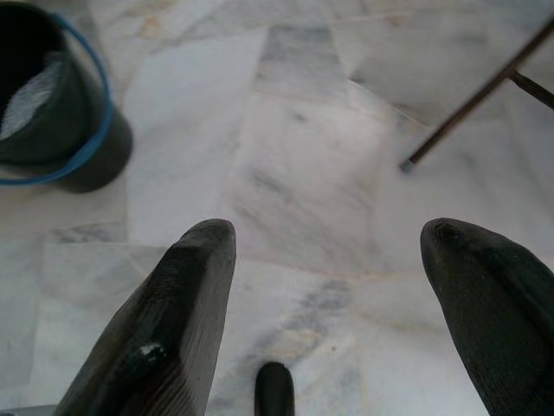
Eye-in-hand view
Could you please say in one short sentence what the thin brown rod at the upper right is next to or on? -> The thin brown rod has its tip on the marble floor.
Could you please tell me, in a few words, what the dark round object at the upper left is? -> A dark bucket.
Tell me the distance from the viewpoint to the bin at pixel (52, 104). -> It's roughly 554 millimeters from the lens.
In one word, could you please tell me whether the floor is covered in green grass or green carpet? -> Neither.
